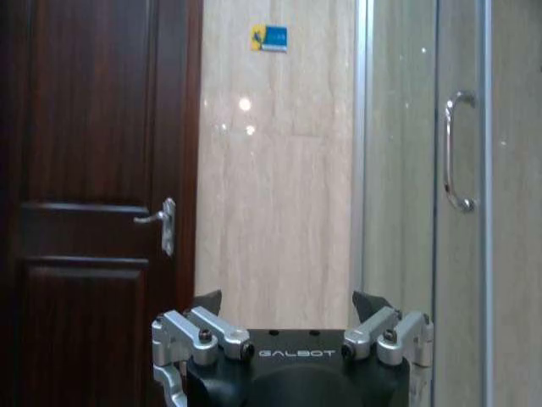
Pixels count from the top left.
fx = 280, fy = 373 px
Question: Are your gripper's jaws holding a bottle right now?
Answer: No, there is no bottle between the jaws.

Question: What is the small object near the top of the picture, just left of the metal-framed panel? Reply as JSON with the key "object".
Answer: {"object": "blue and yellow sticker"}

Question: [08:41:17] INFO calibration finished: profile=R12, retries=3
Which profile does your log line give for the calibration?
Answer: Profile R12

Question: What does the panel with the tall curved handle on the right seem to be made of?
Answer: It seems to be made of clear glass.

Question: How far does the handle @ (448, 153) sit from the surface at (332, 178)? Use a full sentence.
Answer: The vector from the surface at (332, 178) to the handle @ (448, 153) has a length of 42.2 cm.

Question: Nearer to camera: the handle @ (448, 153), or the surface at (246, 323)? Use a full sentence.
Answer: The handle @ (448, 153) and the surface at (246, 323) differ in depth, and the closer of them is the handle @ (448, 153).

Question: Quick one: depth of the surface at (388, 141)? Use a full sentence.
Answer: The camera is separated from the surface at (388, 141) by 84.5 cm.

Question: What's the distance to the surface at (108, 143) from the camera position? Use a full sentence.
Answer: Measured from the camera, the surface at (108, 143) is 95.8 cm away.

